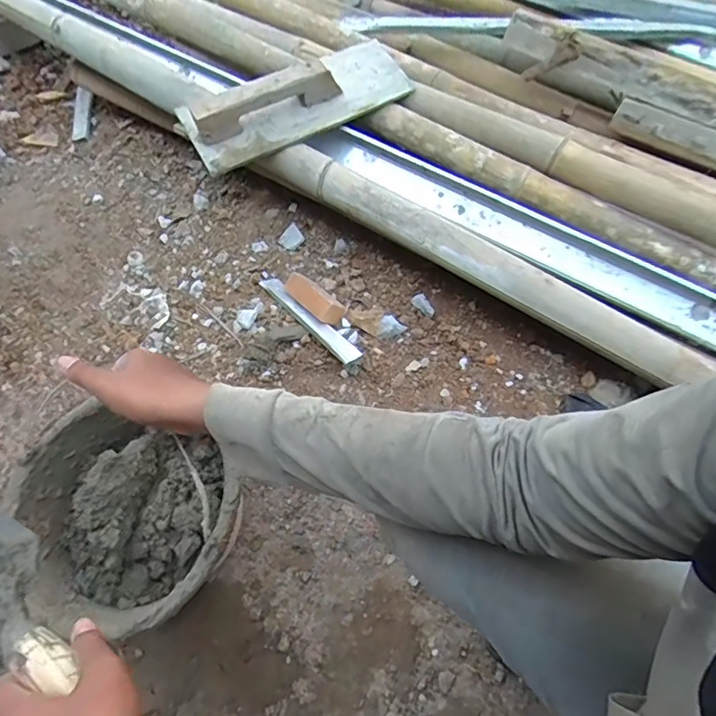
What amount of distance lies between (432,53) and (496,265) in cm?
60.3

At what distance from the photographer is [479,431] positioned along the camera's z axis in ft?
1.231

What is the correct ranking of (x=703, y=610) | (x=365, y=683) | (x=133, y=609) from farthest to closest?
(x=365, y=683), (x=133, y=609), (x=703, y=610)

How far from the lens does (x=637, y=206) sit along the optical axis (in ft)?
2.456

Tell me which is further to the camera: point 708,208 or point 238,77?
point 238,77

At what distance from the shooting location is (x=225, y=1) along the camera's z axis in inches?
39.50

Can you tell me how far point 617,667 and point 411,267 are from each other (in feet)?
2.165

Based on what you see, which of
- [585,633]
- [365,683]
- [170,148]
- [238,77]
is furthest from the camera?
[170,148]

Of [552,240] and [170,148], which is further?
[170,148]

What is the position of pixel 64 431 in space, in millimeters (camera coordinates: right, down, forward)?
(-370, 92, 609)

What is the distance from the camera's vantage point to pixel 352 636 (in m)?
0.676

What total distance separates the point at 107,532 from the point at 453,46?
1.079m

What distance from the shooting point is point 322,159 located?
791 millimetres

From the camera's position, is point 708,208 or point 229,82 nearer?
point 708,208

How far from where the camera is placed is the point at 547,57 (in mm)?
888

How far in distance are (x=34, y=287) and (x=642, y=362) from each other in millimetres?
1030

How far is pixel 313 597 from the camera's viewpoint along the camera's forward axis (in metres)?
0.700

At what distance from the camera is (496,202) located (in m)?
0.767

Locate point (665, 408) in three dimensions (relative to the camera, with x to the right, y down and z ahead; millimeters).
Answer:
(172, 28, 270)

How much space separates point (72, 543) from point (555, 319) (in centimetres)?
72.2

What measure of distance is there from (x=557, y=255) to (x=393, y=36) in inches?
24.82

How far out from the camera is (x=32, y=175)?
3.286ft

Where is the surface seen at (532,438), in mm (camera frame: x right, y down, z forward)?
(125, 58, 347)
